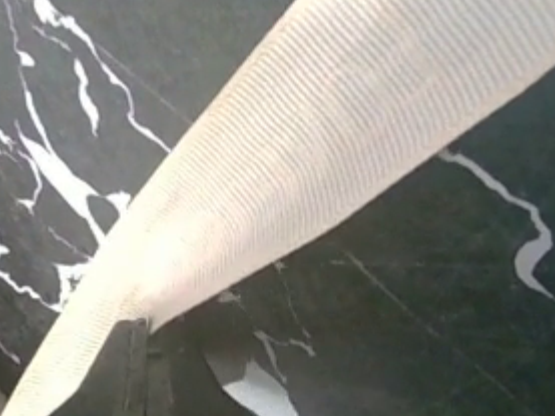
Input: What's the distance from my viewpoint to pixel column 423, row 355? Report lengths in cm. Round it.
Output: Somewhere near 13cm.
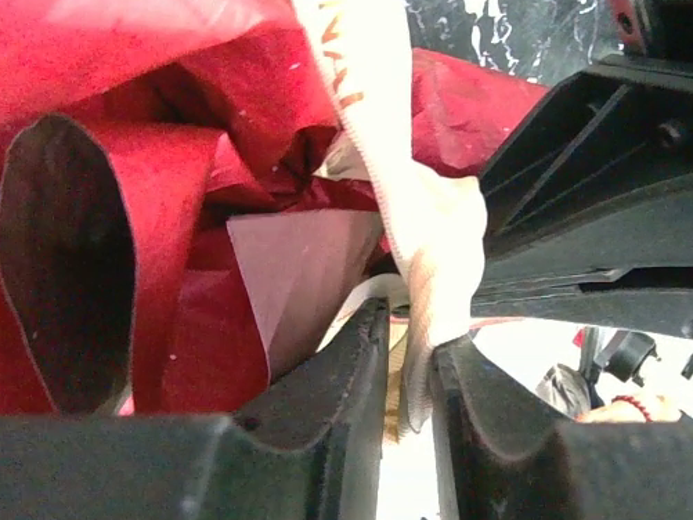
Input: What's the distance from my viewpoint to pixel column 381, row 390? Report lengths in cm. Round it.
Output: Somewhere near 12cm.
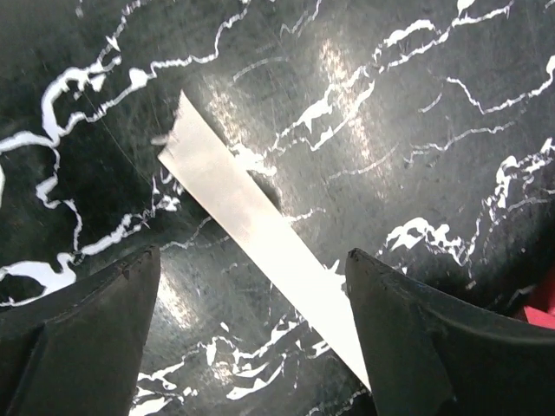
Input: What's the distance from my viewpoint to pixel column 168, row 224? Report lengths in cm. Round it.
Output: Somewhere near 17cm.
